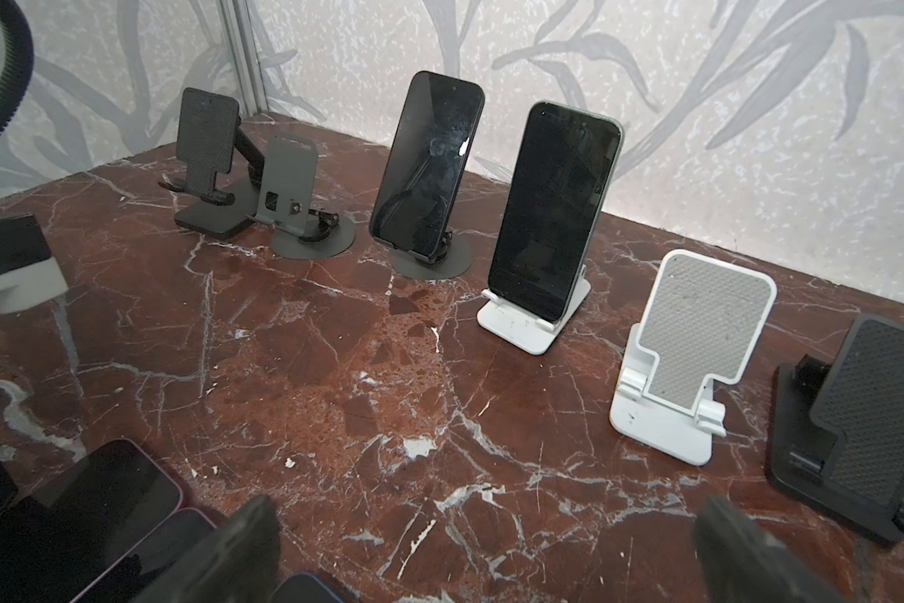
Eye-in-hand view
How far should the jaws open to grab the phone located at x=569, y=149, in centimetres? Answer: Something like 6.9 cm.
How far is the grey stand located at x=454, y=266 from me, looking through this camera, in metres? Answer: Maybe 0.423 m.
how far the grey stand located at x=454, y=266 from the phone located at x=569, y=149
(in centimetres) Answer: About 17.2 cm, straight-line.
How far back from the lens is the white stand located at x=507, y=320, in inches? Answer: I'd say 14.0 in.
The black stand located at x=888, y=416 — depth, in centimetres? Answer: Approximately 23.3 cm.
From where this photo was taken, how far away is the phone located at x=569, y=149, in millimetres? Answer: 296 mm, roughly.
